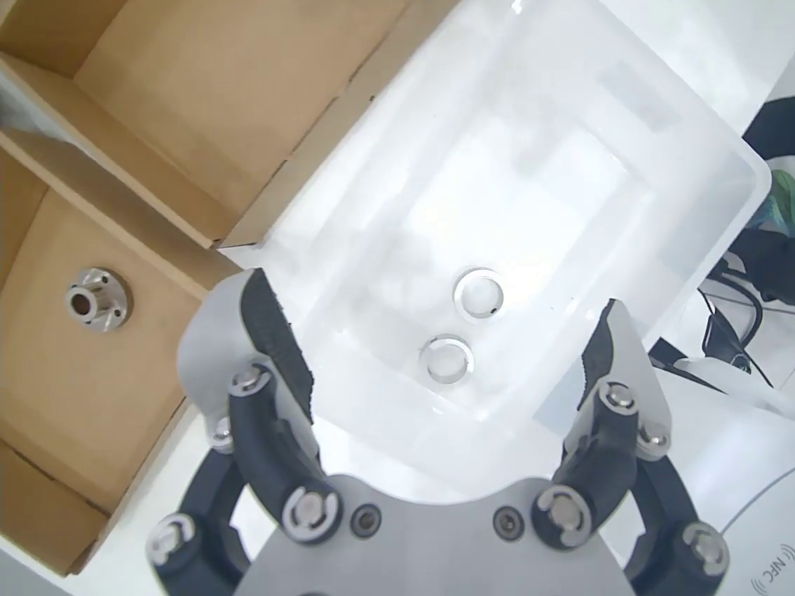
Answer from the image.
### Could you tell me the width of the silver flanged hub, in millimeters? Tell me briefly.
Width-wise, the silver flanged hub comes in at 54 mm.

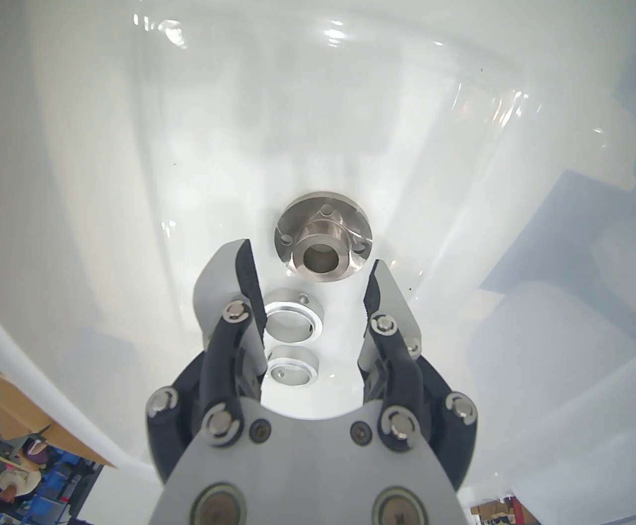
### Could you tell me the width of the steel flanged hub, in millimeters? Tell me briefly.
Width-wise, the steel flanged hub comes in at 51 mm.

